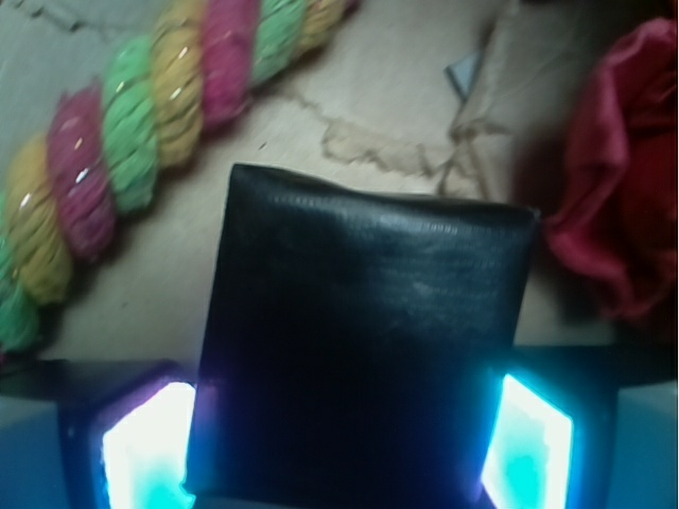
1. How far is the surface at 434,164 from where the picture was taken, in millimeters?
66mm
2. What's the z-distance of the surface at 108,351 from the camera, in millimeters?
61mm
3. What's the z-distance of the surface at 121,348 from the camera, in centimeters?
6.1cm
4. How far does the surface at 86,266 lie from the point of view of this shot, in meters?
0.061m
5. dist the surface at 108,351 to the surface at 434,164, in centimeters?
6.9cm
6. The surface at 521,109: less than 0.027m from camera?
No
